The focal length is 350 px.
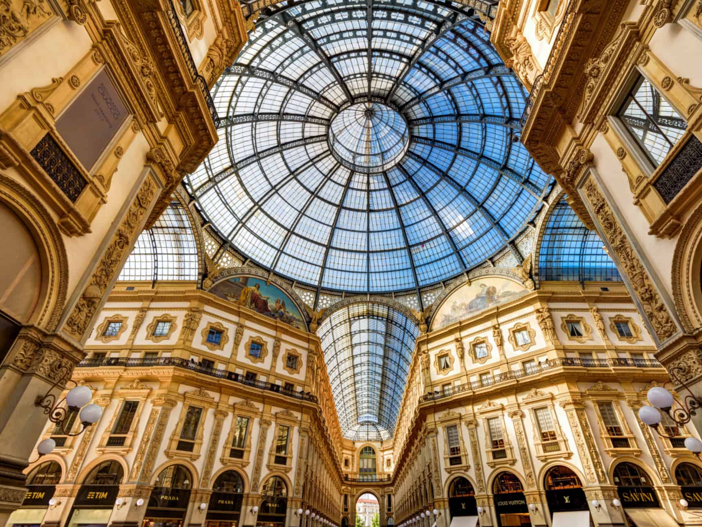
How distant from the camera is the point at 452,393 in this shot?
3059cm

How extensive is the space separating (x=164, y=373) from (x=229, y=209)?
51.7ft

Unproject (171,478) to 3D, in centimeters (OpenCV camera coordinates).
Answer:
(-1140, 1368, 2314)

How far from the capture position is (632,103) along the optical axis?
10.4 m

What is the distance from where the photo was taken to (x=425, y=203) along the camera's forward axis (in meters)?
39.1

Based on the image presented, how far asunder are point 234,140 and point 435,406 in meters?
29.4

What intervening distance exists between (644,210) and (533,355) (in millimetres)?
21472

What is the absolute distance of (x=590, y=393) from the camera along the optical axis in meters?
24.4

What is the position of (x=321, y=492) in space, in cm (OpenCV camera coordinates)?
(-331, 2584, 4029)

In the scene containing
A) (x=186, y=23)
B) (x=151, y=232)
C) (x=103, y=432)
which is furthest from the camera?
(x=151, y=232)

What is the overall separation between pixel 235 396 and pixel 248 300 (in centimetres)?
915

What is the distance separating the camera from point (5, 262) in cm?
788

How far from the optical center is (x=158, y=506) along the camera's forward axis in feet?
72.6

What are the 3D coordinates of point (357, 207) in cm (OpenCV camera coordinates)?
(89, -652, 4150)

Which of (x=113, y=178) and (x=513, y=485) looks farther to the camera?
(x=513, y=485)

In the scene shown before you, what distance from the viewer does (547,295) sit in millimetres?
29414

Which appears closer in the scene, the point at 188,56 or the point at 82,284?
the point at 82,284

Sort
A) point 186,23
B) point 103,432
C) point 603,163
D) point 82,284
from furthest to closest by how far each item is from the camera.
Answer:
point 103,432
point 186,23
point 603,163
point 82,284

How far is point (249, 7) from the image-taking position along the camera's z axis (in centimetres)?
1856

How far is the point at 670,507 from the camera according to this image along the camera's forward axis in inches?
797

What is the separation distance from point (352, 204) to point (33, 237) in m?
34.2

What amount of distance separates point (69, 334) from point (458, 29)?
29.6m

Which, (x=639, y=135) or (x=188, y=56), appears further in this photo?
(x=188, y=56)
